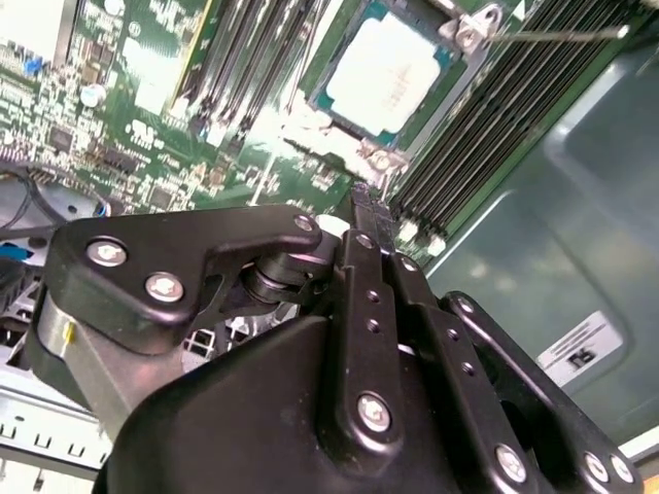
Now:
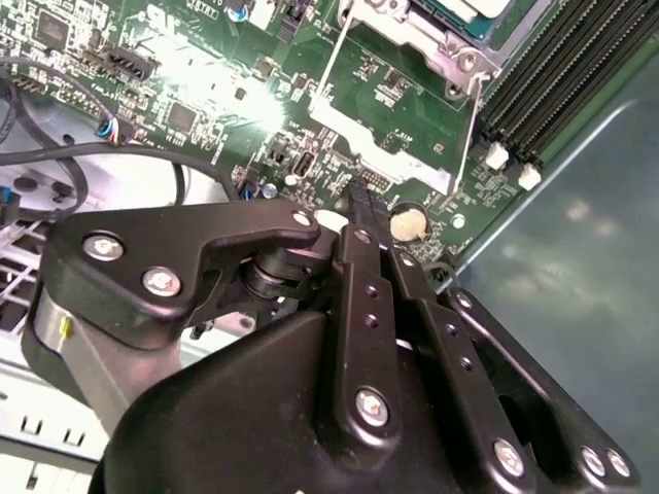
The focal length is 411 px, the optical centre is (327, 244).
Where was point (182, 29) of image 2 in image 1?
[160, 136]
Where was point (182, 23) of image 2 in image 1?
[159, 132]
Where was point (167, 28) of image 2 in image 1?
[147, 136]
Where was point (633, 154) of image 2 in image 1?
[507, 235]
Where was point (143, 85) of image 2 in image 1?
[130, 175]
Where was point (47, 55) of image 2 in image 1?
[56, 154]
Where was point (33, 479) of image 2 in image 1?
[39, 481]
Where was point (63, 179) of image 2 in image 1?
hidden
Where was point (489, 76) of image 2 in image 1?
[399, 170]
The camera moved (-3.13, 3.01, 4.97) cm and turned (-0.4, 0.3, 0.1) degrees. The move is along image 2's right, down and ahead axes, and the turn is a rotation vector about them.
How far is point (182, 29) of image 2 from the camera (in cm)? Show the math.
Match in image 1: (160, 136)
Lens distortion: small
Without the rotation = (160, 136) rotated by (0.4, -0.3, -0.1) degrees = (157, 133)
Parallax in y = 133 - 29 = 104 px
Pixels from centre = 133 - 244 = -111 px
Depth = (focal length * move down - pixels from centre * move ahead) / parallax = (411 * 3.01 - (-111) * 4.97) / 104 = (1237.11 - (-551.67)) / 104 = 1788.78 / 104 = 17.2 cm
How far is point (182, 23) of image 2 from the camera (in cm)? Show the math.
Match in image 1: (159, 132)
Lens distortion: small
Without the rotation = (159, 132) rotated by (0.4, -0.3, -0.1) degrees = (156, 129)
Parallax in y = 129 - 23 = 106 px
Pixels from centre = 129 - 244 = -115 px
Depth = (focal length * move down - pixels from centre * move ahead) / parallax = (411 * 3.01 - (-115) * 4.97) / 106 = (1237.11 - (-571.55)) / 106 = 1808.66 / 106 = 17.1 cm
